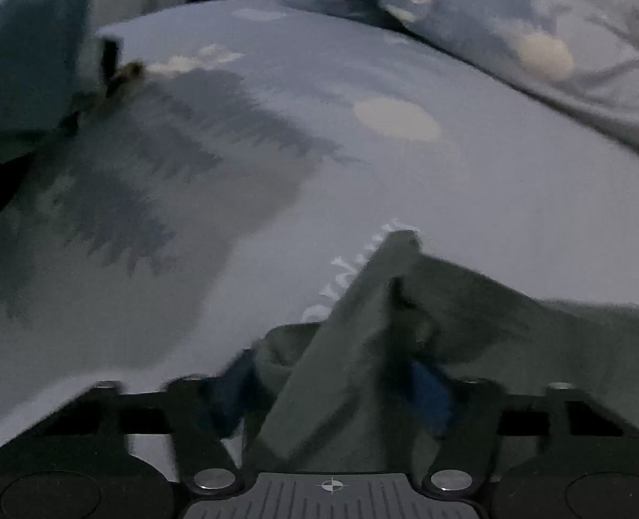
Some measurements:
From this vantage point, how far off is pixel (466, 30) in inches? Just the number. 20.4
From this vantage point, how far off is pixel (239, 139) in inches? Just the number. 12.2
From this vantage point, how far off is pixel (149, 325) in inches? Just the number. 7.3
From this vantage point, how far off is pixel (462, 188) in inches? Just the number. 12.0
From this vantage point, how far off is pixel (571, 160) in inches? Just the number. 15.2
